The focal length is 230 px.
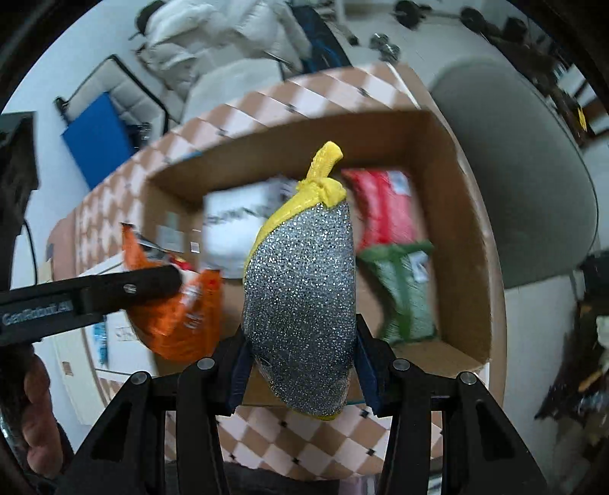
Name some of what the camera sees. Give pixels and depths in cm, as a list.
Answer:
- scrub sponge (305, 305): 9.0 cm

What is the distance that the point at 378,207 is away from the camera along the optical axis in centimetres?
25.2

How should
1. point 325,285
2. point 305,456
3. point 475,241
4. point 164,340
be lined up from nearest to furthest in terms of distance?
point 325,285
point 164,340
point 475,241
point 305,456

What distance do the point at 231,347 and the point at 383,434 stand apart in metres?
0.272

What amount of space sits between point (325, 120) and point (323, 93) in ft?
0.471

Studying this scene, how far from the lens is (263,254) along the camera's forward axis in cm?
9.2

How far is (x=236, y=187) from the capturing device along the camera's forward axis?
0.884ft

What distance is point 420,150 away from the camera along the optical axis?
22.4 cm

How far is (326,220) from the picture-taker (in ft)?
0.294

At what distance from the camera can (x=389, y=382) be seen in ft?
0.222

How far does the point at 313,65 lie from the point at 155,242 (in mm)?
1245

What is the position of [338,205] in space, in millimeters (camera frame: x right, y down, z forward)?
(14, -21, 92)

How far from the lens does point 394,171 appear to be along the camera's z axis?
260mm

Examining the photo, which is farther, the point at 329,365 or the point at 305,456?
the point at 305,456

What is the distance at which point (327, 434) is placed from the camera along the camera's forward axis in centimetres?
23.6

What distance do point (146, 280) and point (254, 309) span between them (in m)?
0.075

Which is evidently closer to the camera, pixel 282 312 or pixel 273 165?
pixel 282 312

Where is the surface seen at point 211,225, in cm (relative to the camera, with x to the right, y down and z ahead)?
(-11.5, -3.8, 27.2)
